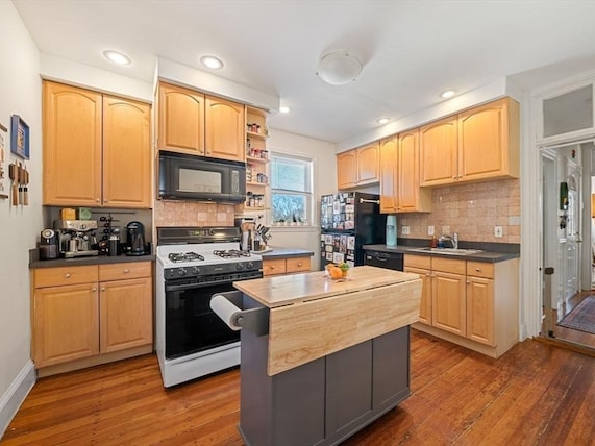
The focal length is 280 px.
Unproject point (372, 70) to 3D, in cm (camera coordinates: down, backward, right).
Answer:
(-141, -253, 70)

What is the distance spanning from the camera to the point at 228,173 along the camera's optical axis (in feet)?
9.42

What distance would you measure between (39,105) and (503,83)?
419 centimetres

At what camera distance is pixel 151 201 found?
2910 mm

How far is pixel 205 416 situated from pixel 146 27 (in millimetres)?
2739

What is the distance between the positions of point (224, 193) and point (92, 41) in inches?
60.9

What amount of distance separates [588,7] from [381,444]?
118 inches

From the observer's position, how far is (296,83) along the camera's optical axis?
9.20 feet

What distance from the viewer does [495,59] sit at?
91.5 inches

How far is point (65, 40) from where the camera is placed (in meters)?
2.25

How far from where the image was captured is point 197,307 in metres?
2.25

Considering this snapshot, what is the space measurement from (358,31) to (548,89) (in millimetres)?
2197

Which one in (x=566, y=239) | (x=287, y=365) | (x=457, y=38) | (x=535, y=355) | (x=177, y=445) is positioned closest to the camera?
(x=287, y=365)

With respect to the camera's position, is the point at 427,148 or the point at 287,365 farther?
the point at 427,148

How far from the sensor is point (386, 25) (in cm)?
195

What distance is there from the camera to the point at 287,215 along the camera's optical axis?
427 centimetres

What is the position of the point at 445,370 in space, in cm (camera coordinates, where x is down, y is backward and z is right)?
(128, -235, 128)

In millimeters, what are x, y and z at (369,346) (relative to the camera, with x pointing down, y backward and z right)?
(729, -1623, 428)

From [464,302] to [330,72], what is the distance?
2497 millimetres

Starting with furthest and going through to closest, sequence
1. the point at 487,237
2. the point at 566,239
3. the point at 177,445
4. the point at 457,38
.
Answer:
the point at 566,239 → the point at 487,237 → the point at 457,38 → the point at 177,445

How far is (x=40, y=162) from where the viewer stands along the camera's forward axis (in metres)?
2.46

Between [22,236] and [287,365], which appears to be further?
[22,236]

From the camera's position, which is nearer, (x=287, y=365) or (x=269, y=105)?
(x=287, y=365)
